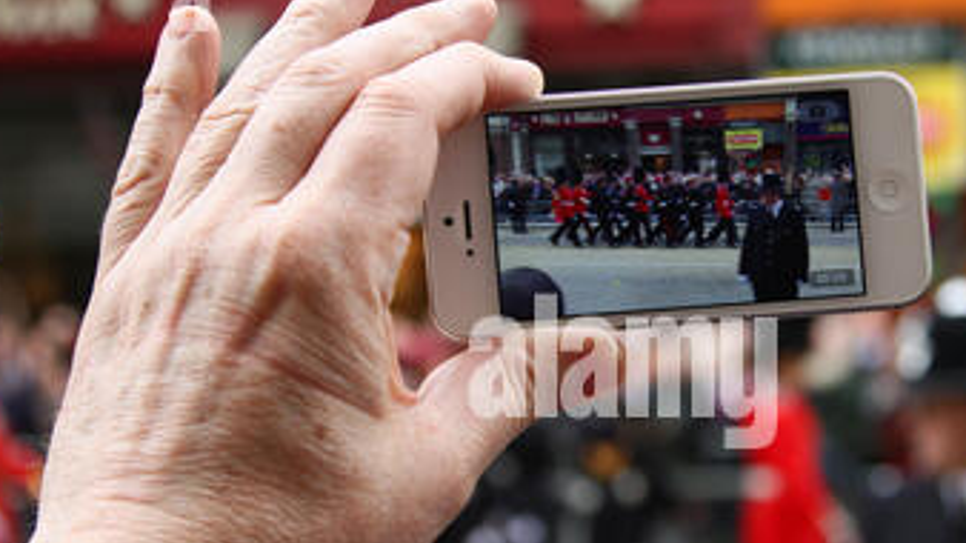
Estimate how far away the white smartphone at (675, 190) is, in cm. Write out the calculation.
Opposite edges: (422, 225), (927, 190)
Real span across the line of sight ≈ 36.5 cm
Apparent span = √((927 − 422)² + (225 − 190)²) = 506 px
Focal length ≈ 1510 px
Distance from the camera = focal length × real span ÷ apparent span = 1510 × 36.5 ÷ 506 = 108.9 cm
